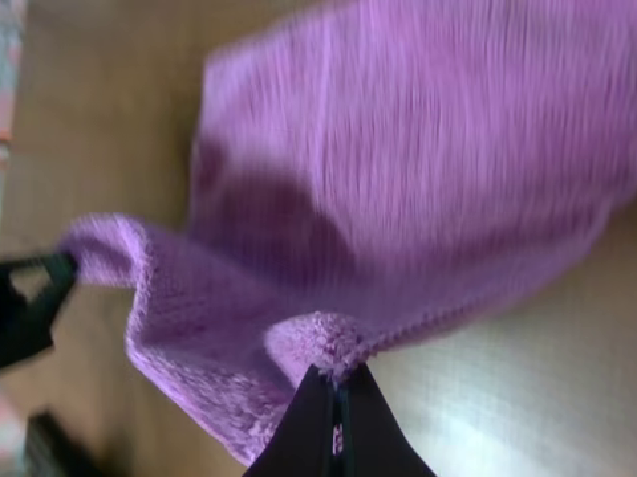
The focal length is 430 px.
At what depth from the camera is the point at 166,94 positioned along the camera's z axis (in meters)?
0.401

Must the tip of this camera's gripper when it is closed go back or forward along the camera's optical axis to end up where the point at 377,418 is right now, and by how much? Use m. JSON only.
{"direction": "back", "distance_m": 0.028}

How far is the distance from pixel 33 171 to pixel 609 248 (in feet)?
2.501

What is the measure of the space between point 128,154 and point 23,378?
0.425 meters

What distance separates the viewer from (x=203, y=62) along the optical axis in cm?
36.2

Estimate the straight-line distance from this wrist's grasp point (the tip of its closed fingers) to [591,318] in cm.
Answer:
12.3

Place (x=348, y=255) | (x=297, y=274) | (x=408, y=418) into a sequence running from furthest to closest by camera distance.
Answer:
(x=297, y=274)
(x=348, y=255)
(x=408, y=418)

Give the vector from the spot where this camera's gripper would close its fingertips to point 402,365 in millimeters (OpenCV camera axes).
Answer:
(40, 30, 122)

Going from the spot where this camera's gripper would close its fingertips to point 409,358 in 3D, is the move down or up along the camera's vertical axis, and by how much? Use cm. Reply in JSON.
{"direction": "down", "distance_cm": 2.6}

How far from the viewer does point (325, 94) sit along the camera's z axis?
260 millimetres

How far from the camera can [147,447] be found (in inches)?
15.15

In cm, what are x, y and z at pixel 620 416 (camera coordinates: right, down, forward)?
(11.1, 6.6, 15.4)

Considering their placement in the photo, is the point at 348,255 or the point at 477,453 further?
the point at 348,255

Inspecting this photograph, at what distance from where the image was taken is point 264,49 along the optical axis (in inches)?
11.94

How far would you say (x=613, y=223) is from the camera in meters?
0.159

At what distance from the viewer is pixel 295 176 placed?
0.887ft

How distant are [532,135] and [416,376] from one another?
12.4cm

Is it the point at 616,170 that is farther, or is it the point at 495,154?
the point at 495,154

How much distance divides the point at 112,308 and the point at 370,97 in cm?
35.6

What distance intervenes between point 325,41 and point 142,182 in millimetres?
247

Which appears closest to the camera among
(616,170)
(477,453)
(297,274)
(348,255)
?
(616,170)

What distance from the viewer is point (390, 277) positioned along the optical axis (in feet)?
0.735

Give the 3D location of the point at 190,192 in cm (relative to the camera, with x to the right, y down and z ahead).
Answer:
(-10.6, -3.8, 36.1)

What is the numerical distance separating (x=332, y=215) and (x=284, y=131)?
2.88 inches

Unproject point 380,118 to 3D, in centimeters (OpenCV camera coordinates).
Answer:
(3.4, -6.5, 23.2)

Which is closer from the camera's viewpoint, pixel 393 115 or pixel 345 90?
pixel 393 115

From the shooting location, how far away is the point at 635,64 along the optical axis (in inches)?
6.16
